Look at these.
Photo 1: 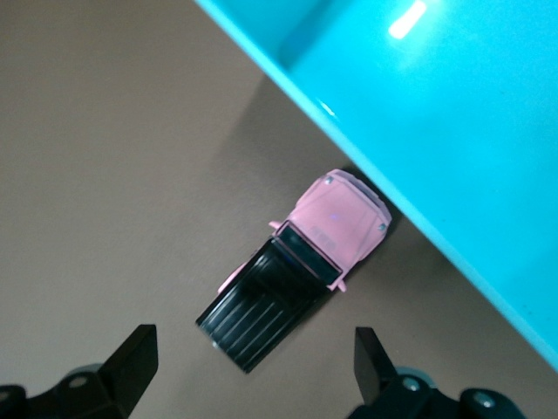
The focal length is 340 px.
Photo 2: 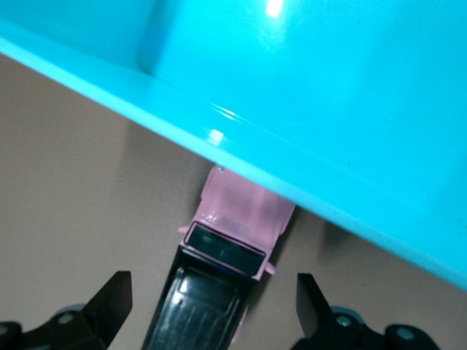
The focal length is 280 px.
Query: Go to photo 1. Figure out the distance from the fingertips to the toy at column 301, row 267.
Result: The gap between the jaw tips and the toy at column 301, row 267 is about 4.1 centimeters.
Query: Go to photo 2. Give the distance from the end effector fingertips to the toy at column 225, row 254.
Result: Measured from the fingertips, the toy at column 225, row 254 is 2.6 centimeters away.
